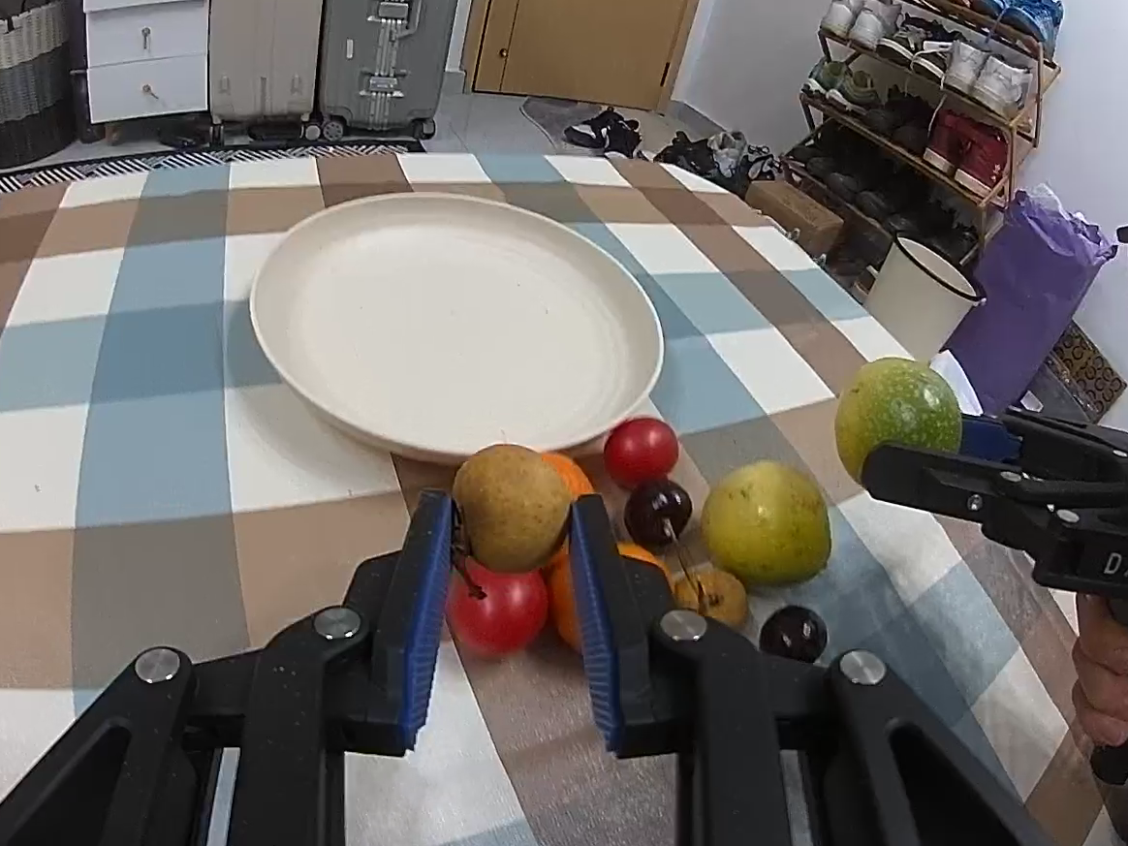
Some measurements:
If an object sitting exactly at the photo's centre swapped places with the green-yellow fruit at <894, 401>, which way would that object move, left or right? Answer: Right.
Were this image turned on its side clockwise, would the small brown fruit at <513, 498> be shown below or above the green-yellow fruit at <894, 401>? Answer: Above.
